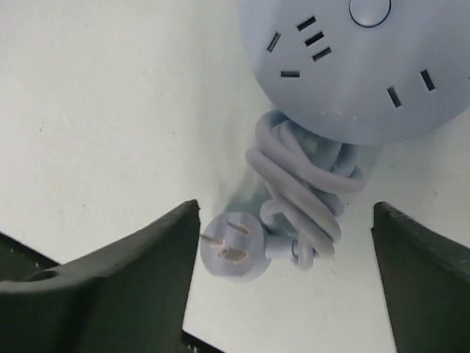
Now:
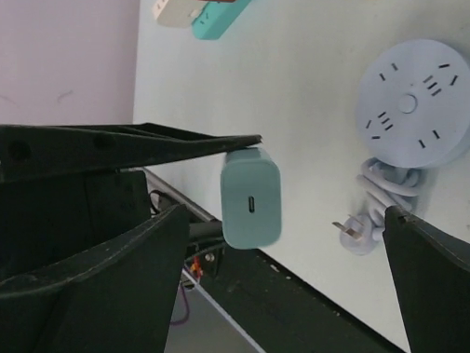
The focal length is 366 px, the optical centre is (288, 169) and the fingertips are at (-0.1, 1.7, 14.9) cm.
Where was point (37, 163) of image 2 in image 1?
out of view
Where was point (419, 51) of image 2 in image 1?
out of view
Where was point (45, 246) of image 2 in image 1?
out of view
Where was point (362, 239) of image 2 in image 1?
[246, 260]
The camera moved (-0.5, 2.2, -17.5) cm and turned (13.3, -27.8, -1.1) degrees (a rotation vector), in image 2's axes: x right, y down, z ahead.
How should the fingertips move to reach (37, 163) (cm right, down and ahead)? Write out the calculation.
In image 1: out of view, so can't triangulate
Depth by eye ≈ 14.9 cm
Right of the camera ≈ -10.4 cm
Down from the camera ≈ -0.2 cm
From the fingertips = (right, down, depth) − fingertips = (-10.4, -0.2, 14.9) − (-0.1, 1.7, 14.9) = (-10.3, -1.9, 0.0) cm
Is that point where the fingertips would close? no
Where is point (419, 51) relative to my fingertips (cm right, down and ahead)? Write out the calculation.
In image 1: out of view, so can't triangulate
Depth by eye ≈ 27.7 cm
Right of the camera = (x − centre x) × depth ÷ focal length = (419 − 288) × 27.7 ÷ 366 = 9.9 cm
Down from the camera = (y − centre y) × depth ÷ focal length = (51 − 169) × 27.7 ÷ 366 = -8.9 cm
From the fingertips = (right, down, depth) − fingertips = (9.9, -8.9, 27.7) − (-0.1, 1.7, 14.9) = (10.0, -10.6, 12.8) cm
Is that point where the fingertips would close? no
